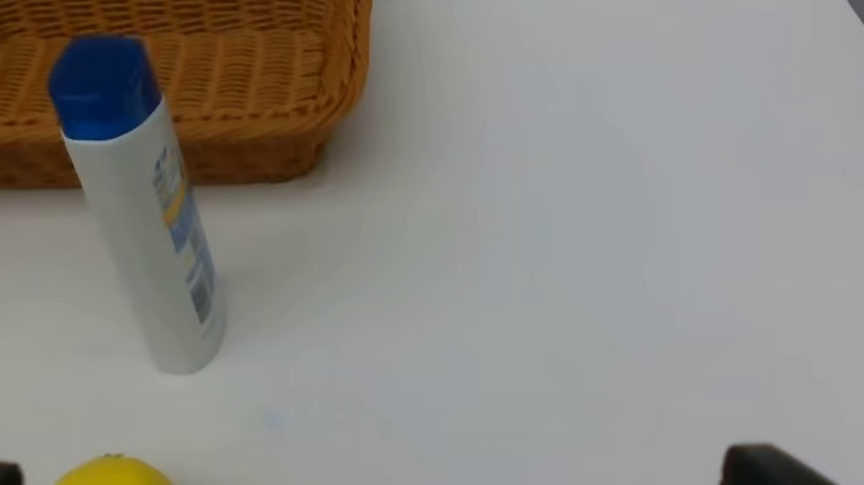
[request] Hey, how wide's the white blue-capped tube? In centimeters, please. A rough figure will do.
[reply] 4 cm
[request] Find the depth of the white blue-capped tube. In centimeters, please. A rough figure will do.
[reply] 39 cm
